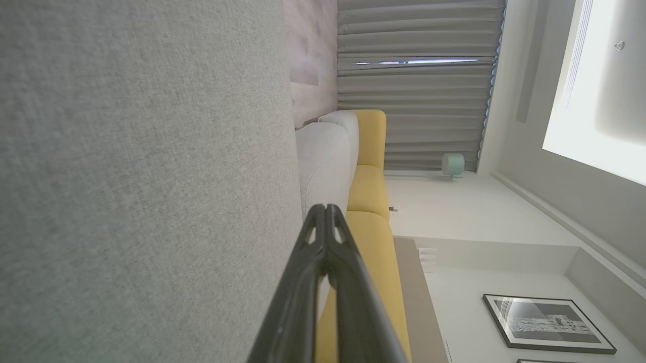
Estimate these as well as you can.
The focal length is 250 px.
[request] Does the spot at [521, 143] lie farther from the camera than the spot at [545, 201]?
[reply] yes
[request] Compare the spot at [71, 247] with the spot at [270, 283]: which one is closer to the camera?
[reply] The spot at [71, 247] sits closer.
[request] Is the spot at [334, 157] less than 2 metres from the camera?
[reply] yes
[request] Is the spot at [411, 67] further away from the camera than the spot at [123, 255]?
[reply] yes
